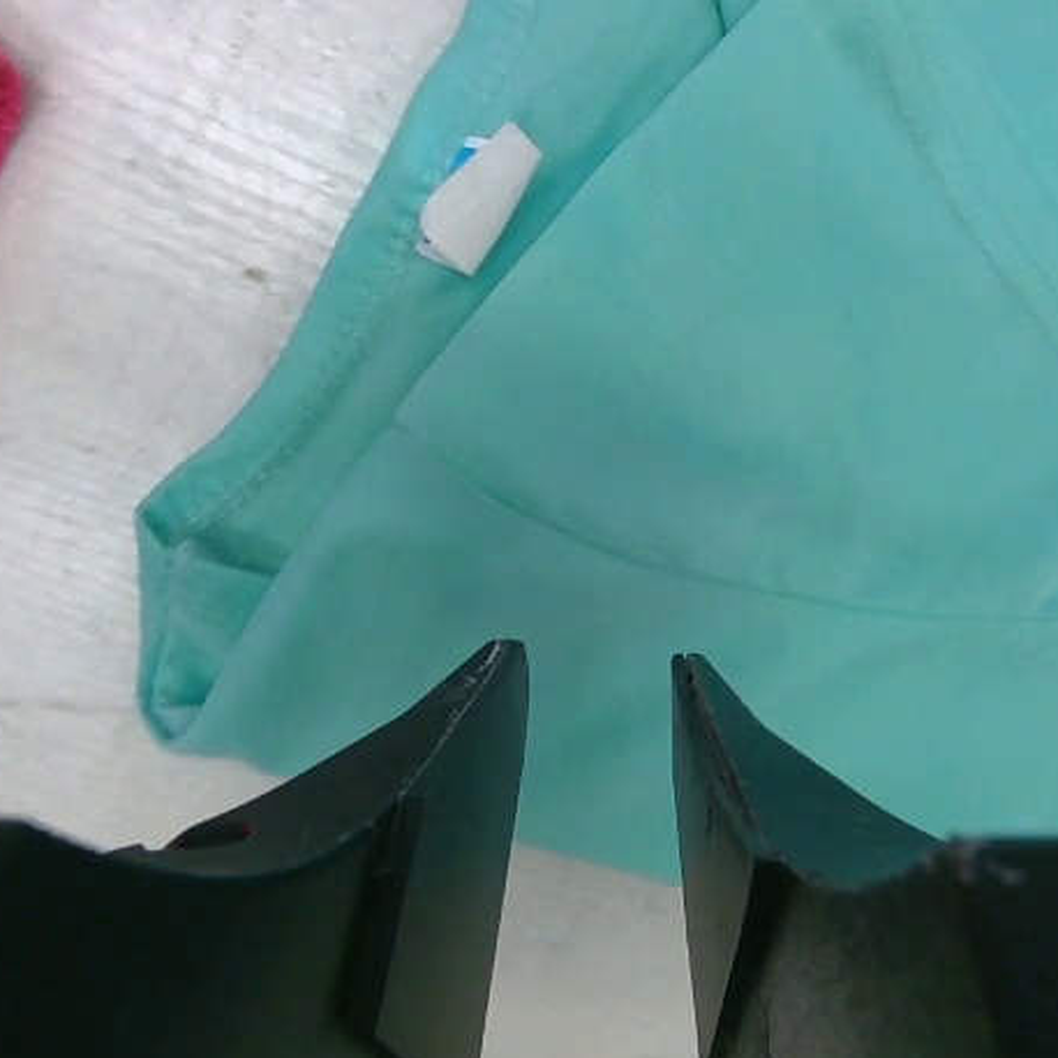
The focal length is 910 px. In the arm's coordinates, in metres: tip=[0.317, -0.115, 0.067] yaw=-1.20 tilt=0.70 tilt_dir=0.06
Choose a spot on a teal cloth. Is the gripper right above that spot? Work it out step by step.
Teal cloth: pixel (839, 386)
Going straight down, the gripper lands at: (544, 587)
Error right in the picture ≈ 0.066 m
Error up in the picture ≈ 0.044 m
Picture right, in the arm's axes = (cos(yaw), sin(yaw)) = (cos(-1.20), sin(-1.20)) = (0.362, -0.932)
Picture up, in the arm's axes = (-sin(yaw), cos(yaw)) = (0.932, 0.362)
Move = error right × picture right + error up × picture up = 0.066 × (0.362, -0.932) + 0.044 × (0.932, 0.362) = (0.065, -0.046) m
New position = tip + move = (0.317, -0.115) + (0.065, -0.046) = (0.382, -0.161) m
Length of the move = √(0.065² + (-0.046)²) = 0.080 m
Lined up (within 0.02 m)? 0.080 ≥ 0.02, so no
